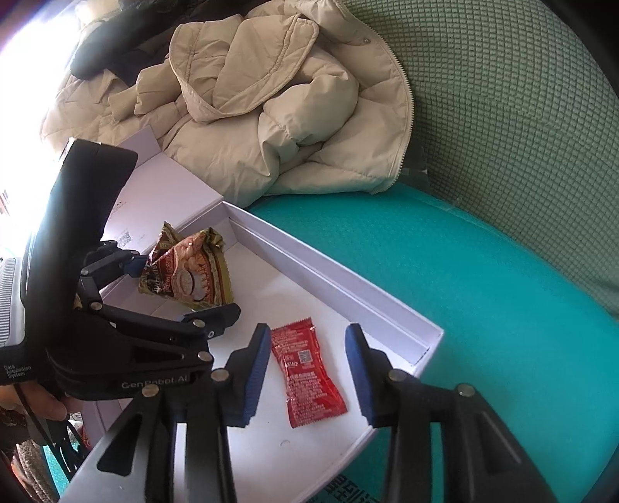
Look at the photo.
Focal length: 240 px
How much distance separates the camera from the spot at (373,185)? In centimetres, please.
It's about 25.8 cm away.
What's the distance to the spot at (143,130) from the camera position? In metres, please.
0.269 m or so.
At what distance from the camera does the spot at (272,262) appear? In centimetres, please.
Depth: 22.3 cm.
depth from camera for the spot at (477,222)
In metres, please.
Looks like 0.231 m.
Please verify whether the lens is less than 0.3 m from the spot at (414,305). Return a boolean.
True
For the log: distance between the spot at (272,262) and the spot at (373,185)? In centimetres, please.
Roughly 14.7 cm in a straight line.
